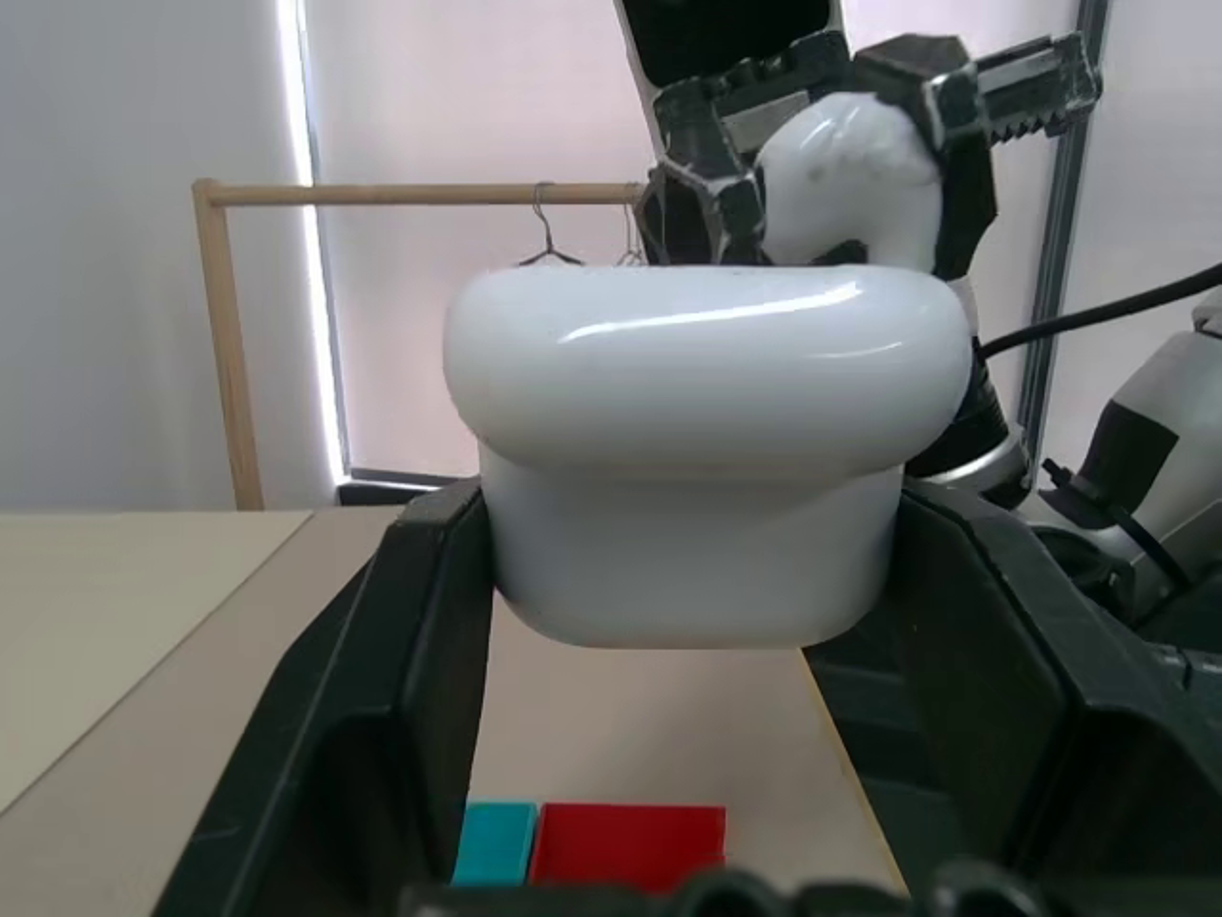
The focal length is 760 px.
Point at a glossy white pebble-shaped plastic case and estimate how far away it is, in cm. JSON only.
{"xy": [697, 434], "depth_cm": 7.4}
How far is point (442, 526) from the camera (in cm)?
8.2
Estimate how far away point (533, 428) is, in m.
0.075
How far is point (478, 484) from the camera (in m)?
0.095
